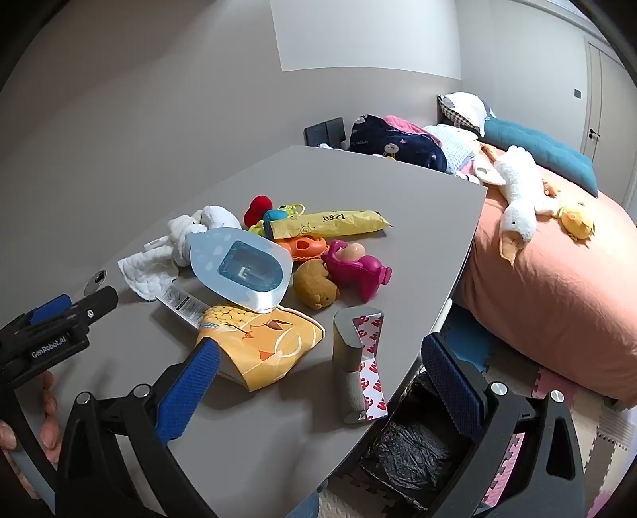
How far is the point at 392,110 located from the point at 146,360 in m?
1.20

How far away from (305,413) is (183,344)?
14.1cm

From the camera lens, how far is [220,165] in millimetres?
476

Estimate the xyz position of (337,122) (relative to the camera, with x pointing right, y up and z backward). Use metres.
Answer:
(0.053, 0.467, -0.680)

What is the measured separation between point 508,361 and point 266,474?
1.10 meters

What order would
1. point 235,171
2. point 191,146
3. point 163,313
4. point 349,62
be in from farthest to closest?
point 349,62, point 235,171, point 191,146, point 163,313

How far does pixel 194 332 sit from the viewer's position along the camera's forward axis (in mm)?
221

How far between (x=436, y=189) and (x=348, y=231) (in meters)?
0.20

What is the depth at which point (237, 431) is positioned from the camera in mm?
151

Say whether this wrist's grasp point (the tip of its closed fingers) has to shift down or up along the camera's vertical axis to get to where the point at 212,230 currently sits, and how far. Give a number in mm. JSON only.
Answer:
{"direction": "up", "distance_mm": 73}

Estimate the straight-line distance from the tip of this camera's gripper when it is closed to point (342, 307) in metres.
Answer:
0.10

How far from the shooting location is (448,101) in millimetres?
1280

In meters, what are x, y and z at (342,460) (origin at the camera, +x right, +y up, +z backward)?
(0.015, -0.133, -0.132)

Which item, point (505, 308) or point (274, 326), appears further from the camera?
point (505, 308)

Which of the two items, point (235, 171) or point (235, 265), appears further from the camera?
point (235, 171)

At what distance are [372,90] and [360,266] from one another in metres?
0.89

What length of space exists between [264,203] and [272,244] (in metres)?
0.10

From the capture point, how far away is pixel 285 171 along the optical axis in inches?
18.77

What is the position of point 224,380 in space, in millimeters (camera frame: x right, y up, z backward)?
(-83, -96, -183)

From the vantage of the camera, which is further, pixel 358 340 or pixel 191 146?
pixel 191 146

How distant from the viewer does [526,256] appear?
60.3cm

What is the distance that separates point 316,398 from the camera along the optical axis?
6.61 inches

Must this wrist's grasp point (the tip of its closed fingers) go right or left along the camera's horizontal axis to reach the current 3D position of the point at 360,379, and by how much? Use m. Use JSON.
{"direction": "right", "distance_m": 0.025}

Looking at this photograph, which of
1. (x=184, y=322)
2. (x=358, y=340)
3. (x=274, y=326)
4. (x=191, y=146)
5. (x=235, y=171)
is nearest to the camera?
(x=358, y=340)

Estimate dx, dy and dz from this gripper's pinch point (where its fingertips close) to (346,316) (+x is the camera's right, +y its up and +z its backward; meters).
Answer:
(0.015, 0.007, -0.021)

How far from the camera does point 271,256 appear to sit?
0.775 feet

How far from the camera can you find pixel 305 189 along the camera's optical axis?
1.318 ft
